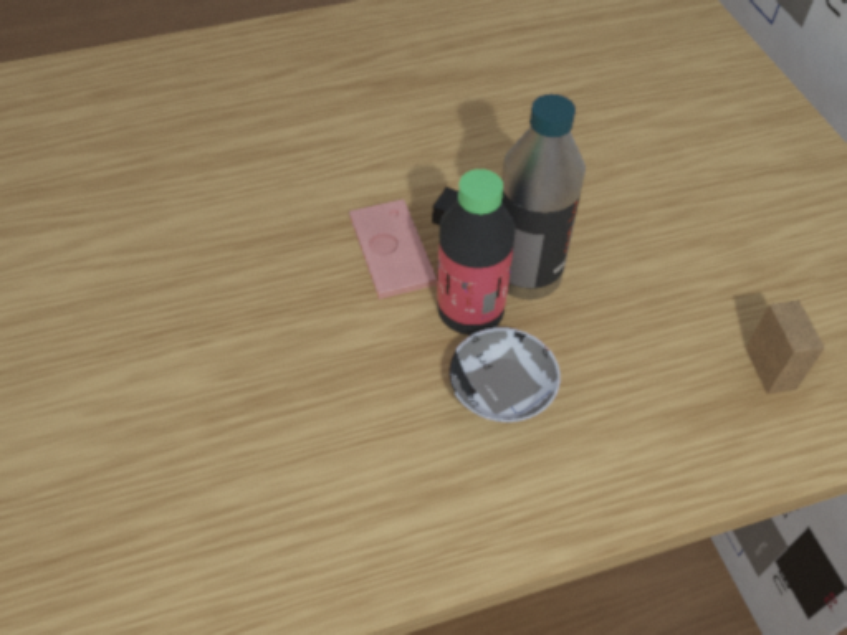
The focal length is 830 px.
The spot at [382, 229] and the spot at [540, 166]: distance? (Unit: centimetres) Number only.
18.6
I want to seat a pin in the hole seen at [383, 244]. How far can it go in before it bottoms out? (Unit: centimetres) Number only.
0.6
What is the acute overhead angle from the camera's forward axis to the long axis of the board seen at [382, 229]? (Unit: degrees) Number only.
18
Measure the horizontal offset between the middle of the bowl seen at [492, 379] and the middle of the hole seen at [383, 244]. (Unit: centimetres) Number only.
16.9
